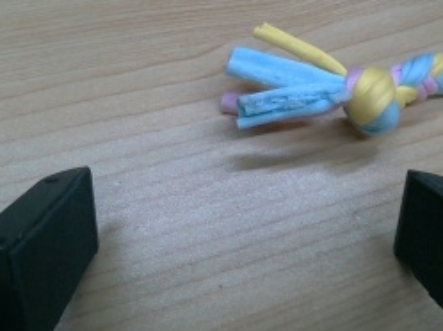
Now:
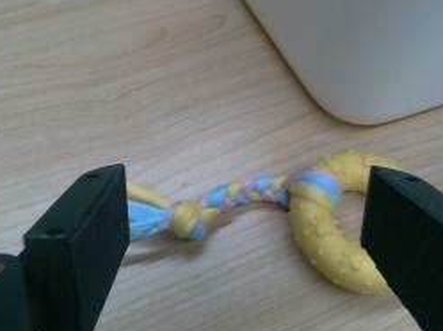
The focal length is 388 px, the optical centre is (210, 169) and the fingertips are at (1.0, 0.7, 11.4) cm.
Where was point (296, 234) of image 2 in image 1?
out of view
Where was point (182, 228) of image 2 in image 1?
[368, 107]
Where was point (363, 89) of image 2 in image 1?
out of view
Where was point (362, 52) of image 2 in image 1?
out of view
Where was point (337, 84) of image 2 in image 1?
out of view
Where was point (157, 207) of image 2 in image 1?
[327, 70]
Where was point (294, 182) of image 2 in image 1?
out of view
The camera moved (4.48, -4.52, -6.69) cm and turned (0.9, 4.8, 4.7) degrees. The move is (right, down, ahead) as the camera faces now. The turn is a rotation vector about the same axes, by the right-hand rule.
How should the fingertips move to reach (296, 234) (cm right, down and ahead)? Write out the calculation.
In image 1: out of view, so can't triangulate
Estimated depth ≈ 18.0 cm
Right of the camera = (x - centre x) · depth / focal length = (296 - 210) · 18.0 / 388 = 4.0 cm
Down from the camera = (y - centre y) · depth / focal length = (234 - 169) · 18.0 / 388 = 3.0 cm
From the fingertips = (right, down, depth) - fingertips = (4.0, 3.0, 18.0) - (1.0, 0.7, 11.4) = (3.0, 2.3, 6.6) cm
Between the fingers? no
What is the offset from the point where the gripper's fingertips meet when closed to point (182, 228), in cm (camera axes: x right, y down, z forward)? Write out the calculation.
In image 1: (368, 107)
Lens distortion: small
Without the rotation = (368, 107) rotated by (-0.9, -4.8, -4.7) degrees = (326, 104)
Shift in x = 326 - 182 = 144 px
Pixels from centre = 326 - 210 = 116 px
Depth = (focal length · move right - pixels from centre · move ahead) / shift = (388 · 4.48 - 116 · (-6.69)) / 144 = (1738.24 - (-776.04)) / 144 = 2514.28 / 144 = 17.5 cm
Right of the camera = (x - centre x) · depth / focal length = (182 - 210) · 17.5 / 388 = -1.3 cm
Down from the camera = (y - centre y) · depth / focal length = (228 - 169) · 17.5 / 388 = 2.7 cm
From the fingertips = (right, down, depth) - fingertips = (-1.3, 2.7, 17.5) - (1.0, 0.7, 11.4) = (-2.3, 2.0, 6.1) cm
Between the fingers? no
